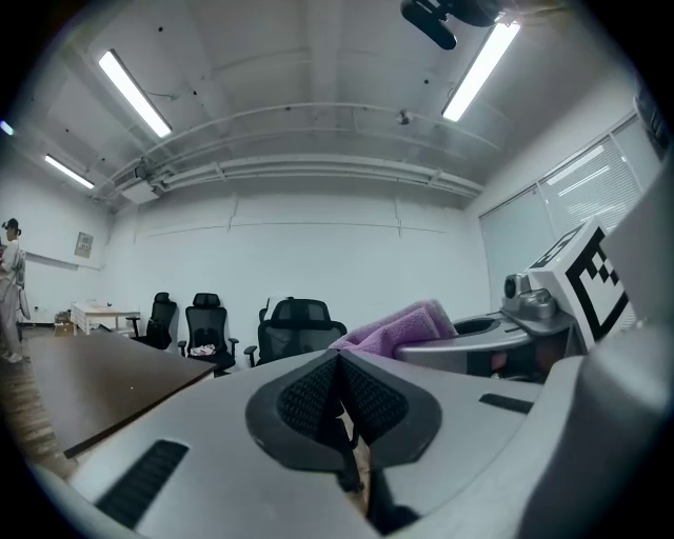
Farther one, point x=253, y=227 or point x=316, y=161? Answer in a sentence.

I think point x=253, y=227.

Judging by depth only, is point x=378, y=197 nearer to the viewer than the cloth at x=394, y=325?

nope

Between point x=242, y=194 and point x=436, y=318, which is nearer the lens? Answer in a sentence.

The closer one is point x=436, y=318.

